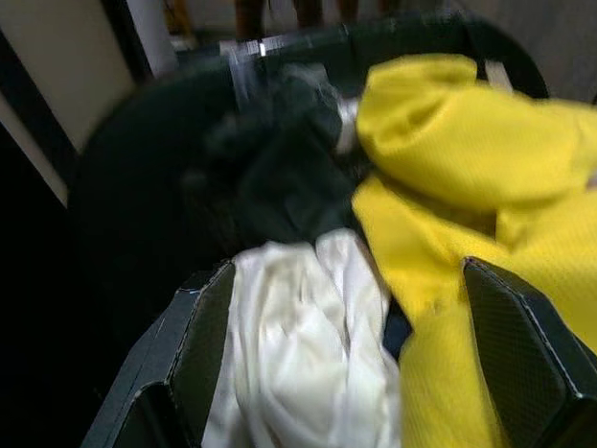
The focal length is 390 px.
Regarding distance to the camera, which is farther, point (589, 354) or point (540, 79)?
point (540, 79)

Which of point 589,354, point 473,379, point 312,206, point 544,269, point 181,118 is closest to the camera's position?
point 589,354

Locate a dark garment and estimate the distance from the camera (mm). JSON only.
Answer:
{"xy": [278, 177], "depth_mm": 205}

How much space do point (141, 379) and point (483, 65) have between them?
29.7 cm

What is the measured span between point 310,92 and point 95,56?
74.5cm

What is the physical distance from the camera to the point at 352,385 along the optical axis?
0.404ft

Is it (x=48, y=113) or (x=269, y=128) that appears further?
(x=48, y=113)

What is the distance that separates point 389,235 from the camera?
169mm

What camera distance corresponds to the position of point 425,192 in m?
0.18

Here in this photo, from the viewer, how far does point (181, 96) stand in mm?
263

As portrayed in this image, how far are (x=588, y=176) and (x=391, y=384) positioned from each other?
0.387 ft

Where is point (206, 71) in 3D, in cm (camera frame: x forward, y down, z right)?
(26.2, -10.1, -6.1)

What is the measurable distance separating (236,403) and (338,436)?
0.109 feet

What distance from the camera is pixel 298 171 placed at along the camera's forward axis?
20.8 cm

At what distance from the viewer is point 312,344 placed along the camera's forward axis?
134 millimetres

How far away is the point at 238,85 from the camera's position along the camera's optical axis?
258 millimetres

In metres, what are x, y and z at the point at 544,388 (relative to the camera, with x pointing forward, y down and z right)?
(0.070, 0.029, 0.044)

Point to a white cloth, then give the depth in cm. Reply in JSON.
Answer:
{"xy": [298, 331], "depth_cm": 13.9}

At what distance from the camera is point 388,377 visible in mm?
129
